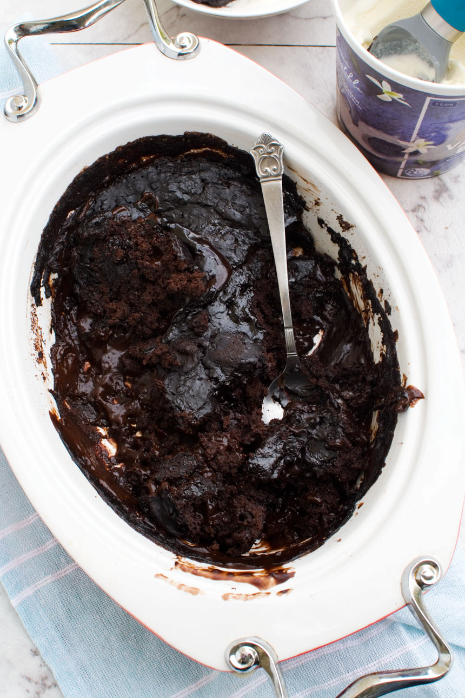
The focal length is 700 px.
the silver spoon at x=277, y=234 overall length:
17.8 cm.
the silver spoon at x=277, y=234 camera depth:
43.6 cm.
